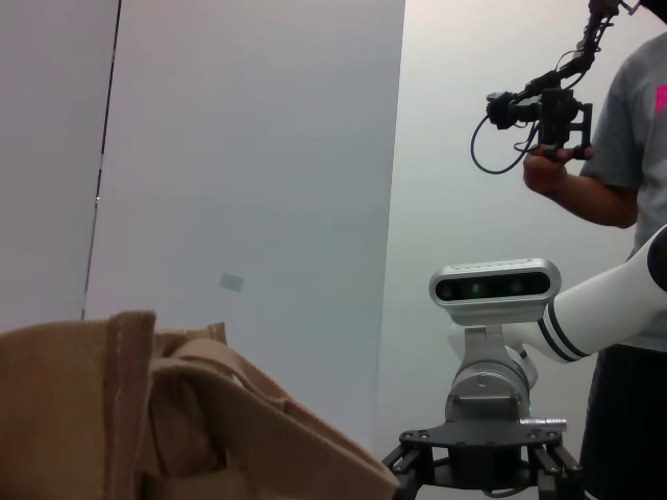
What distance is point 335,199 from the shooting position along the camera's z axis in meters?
0.860

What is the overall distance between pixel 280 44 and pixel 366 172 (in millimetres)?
217

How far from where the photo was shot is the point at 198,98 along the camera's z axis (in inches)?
35.35

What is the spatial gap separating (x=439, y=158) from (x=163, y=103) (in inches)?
47.85

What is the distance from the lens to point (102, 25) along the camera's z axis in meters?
0.906

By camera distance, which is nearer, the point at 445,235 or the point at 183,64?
the point at 183,64

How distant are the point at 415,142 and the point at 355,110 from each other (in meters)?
1.159

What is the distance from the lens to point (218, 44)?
898 millimetres

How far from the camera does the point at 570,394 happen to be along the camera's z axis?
1.818m

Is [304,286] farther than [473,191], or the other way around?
[473,191]

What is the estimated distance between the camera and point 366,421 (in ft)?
2.746

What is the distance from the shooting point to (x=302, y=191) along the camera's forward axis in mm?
867

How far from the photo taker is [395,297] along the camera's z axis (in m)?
1.943

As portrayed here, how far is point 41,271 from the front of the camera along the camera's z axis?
32.57 inches

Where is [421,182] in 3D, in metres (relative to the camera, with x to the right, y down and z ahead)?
(0.295, -0.219, 1.972)

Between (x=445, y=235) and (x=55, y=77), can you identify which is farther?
(x=445, y=235)

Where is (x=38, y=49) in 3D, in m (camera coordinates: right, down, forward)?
(-0.364, -0.258, 0.810)

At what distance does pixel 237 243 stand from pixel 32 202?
0.261 metres

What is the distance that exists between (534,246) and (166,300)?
4.318ft

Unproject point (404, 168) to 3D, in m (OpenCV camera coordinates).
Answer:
(0.244, -0.266, 1.983)

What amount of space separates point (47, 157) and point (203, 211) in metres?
0.209
